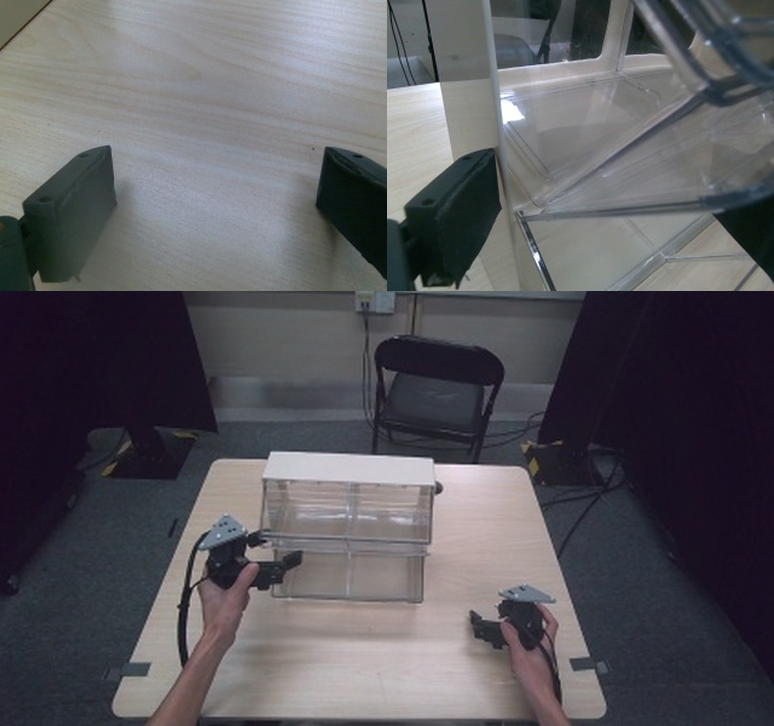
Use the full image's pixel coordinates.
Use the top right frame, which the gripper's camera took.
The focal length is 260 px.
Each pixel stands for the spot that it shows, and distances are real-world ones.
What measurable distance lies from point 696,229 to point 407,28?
1584 mm

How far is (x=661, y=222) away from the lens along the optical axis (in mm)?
270

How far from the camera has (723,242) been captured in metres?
0.266

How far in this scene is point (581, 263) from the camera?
0.727 ft

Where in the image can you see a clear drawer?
[683,158]

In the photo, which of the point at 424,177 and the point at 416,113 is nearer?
the point at 424,177

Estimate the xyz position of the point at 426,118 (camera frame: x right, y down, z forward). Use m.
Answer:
(-0.198, -0.035, 0.332)

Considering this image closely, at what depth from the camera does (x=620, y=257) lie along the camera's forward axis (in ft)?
0.763

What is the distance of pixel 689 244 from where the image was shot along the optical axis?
258 millimetres

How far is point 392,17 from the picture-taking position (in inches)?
48.75

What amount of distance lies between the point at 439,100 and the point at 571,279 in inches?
11.86

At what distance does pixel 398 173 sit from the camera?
260mm

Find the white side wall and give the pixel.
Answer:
(466, 91)

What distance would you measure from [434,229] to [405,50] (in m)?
1.647

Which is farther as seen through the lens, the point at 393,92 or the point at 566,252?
the point at 393,92

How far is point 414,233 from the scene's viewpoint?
0.062 m

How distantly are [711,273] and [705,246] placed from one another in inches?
1.05

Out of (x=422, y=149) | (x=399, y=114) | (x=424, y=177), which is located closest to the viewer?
(x=424, y=177)

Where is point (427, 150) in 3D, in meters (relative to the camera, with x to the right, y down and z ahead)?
(-0.172, 0.006, 0.290)
